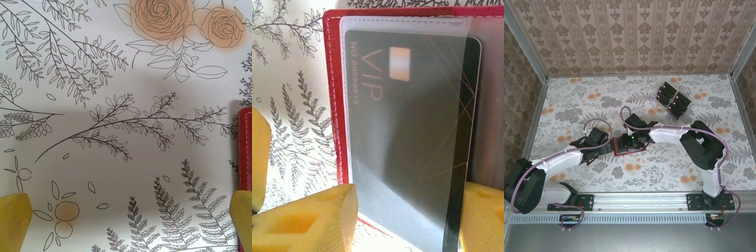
lateral and vertical end effector move to the black credit card at (415, 138) (cm; use signs: + is right and up): (+0.3, +1.8)
